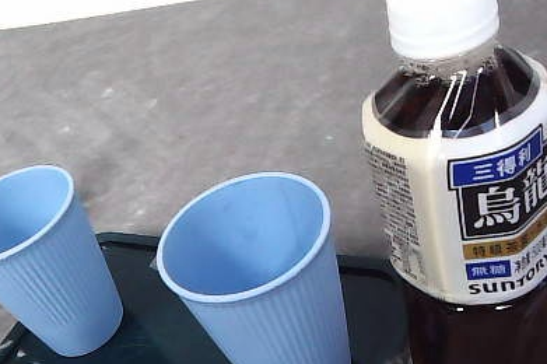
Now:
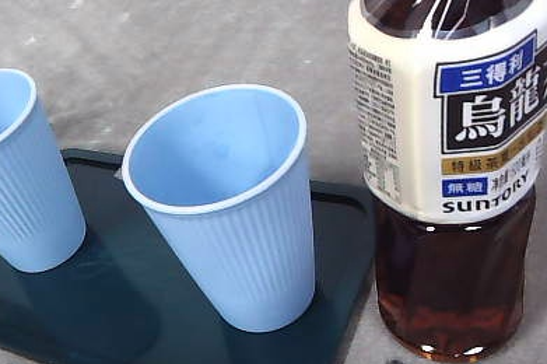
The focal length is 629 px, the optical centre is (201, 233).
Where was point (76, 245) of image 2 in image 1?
[114, 328]
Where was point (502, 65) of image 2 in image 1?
[512, 158]
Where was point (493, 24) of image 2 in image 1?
[499, 122]
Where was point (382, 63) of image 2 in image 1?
[396, 160]
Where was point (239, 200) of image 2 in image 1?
[270, 287]
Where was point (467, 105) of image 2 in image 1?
[482, 196]
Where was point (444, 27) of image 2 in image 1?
[452, 127]
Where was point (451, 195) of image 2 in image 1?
[475, 277]
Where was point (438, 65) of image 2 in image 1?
[450, 161]
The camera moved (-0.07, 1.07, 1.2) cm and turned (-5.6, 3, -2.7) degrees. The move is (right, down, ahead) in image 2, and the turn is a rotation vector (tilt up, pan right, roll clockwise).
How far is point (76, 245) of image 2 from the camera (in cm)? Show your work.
Same point in image 1: (114, 328)
Lens distortion: small
Corrected for the turn = (114, 328) rotated by (5.6, -3, 2.7) degrees = (78, 261)
Shift in y = 261 - 245 = 16 px
Pixels from centre = 261 - 233 = 28 px
Depth = (focal length · move down - pixels from centre · move ahead) / shift = (629 · 1.07 - 28 · 1.2) / 16 = (673.03 - 33.6) / 16 = 639.43 / 16 = 40.0 cm
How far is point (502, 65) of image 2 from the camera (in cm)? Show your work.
Same point in image 1: (512, 158)
Lens distortion: small
Corrected for the turn = (512, 158) rotated by (5.6, -3, 2.7) degrees = (481, 111)
Shift in y = 111 - 65 = 46 px
Pixels from centre = 111 - 233 = -122 px
Depth = (focal length · move down - pixels from centre · move ahead) / shift = (629 · 1.07 - (-122) · 1.2) / 46 = (673.03 - (-146.4)) / 46 = 819.43 / 46 = 17.8 cm
